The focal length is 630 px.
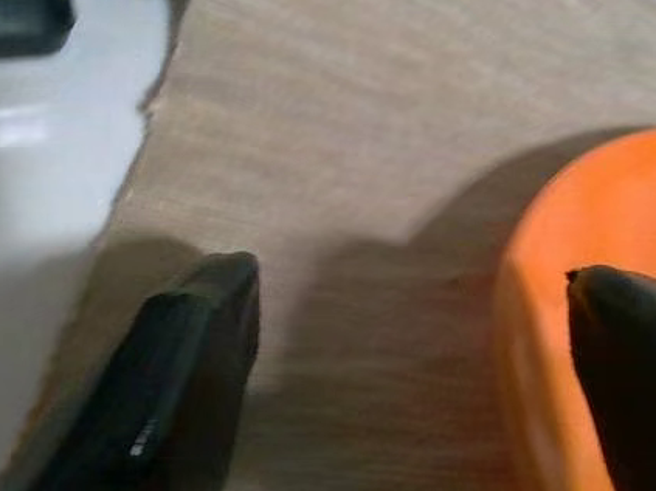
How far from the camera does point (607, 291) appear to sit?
0.284 ft

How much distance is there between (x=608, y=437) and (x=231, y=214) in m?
0.078

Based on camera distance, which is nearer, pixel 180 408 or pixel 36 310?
pixel 180 408

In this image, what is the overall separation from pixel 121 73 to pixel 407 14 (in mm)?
84

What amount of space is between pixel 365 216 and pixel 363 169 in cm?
1.4

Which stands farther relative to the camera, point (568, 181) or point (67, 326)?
point (568, 181)

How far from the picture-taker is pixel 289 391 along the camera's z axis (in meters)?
0.106

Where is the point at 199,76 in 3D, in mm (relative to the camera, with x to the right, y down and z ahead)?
(-31, -40, 149)

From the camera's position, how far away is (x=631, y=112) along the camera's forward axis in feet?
0.629

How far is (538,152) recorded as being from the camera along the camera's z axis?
0.164 meters

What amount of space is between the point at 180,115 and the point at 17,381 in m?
0.066

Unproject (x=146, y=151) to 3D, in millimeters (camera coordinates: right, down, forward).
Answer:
(-38, -20, 134)

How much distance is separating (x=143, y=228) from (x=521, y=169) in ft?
0.309

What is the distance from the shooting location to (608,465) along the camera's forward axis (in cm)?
8.5

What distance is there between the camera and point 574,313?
94mm

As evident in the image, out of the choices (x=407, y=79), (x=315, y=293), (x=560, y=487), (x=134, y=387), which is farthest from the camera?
(x=407, y=79)

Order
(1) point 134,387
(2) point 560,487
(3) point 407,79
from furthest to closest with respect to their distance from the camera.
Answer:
(3) point 407,79 > (2) point 560,487 > (1) point 134,387

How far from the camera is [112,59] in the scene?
6.14 inches

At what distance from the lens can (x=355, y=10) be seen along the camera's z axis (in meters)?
0.176

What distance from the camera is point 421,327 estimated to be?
0.395 feet

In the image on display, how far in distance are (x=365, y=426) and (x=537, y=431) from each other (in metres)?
0.028

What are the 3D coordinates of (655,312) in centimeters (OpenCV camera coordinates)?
(4.0, 0.8, 7.5)

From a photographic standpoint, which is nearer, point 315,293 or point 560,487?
point 560,487
